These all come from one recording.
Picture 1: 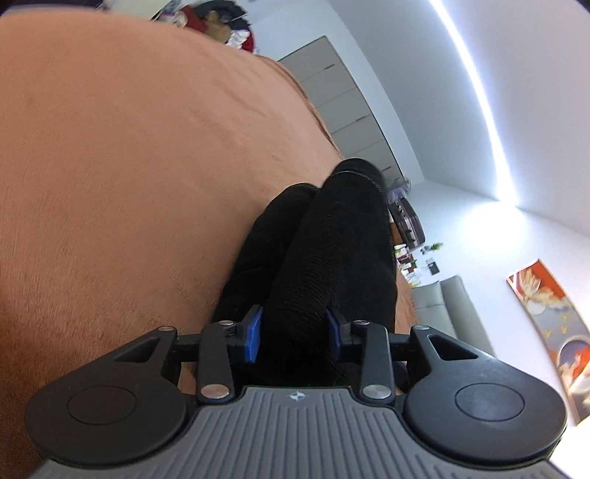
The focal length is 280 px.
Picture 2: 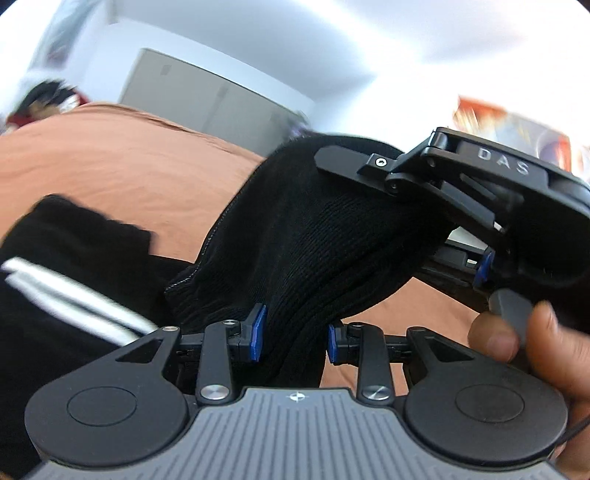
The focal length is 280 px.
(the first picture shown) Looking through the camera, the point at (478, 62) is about 1.61 m away.
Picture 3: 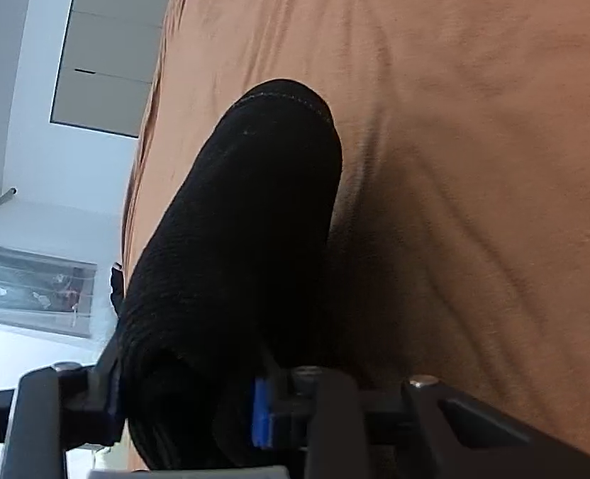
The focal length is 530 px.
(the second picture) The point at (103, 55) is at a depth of 2.22 m.
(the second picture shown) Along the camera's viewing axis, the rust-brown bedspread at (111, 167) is 0.47 m out.
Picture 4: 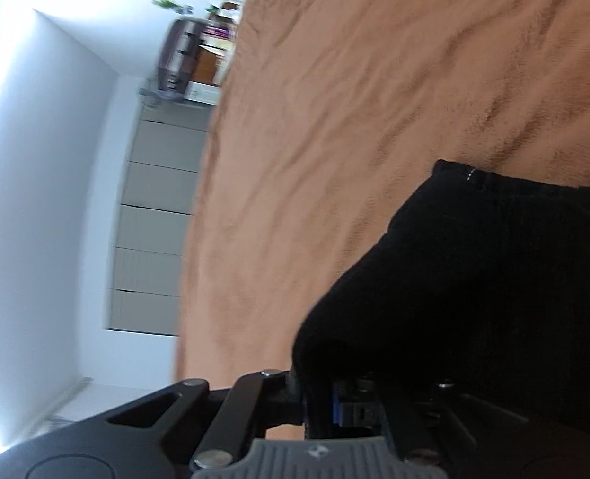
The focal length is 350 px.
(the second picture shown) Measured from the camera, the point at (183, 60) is 2.74 m away.
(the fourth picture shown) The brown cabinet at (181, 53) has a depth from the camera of 1.86 m.
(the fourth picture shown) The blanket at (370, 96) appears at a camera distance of 0.30 m.
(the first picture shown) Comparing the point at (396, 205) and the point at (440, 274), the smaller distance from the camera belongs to the point at (440, 274).
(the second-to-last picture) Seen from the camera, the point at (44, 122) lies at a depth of 3.58 m.
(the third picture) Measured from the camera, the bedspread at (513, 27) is 0.21 m away.
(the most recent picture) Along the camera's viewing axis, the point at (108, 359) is 3.22 m out.
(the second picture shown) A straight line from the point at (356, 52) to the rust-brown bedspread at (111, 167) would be 2.79 m long.
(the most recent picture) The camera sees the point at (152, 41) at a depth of 2.22 m.
